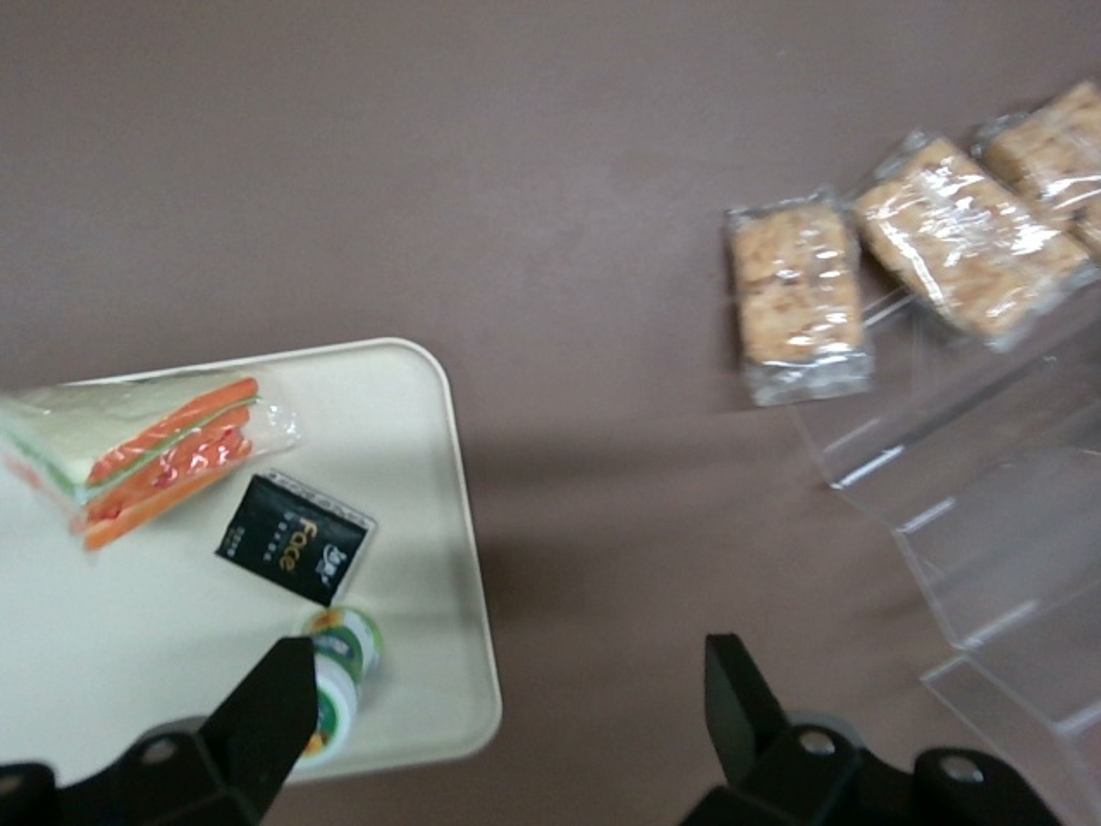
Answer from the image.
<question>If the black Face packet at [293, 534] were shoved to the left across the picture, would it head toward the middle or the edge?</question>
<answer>the edge</answer>
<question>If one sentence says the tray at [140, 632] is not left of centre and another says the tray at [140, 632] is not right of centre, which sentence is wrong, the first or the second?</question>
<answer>the first</answer>
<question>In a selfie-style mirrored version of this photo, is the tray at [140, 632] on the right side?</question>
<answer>yes</answer>
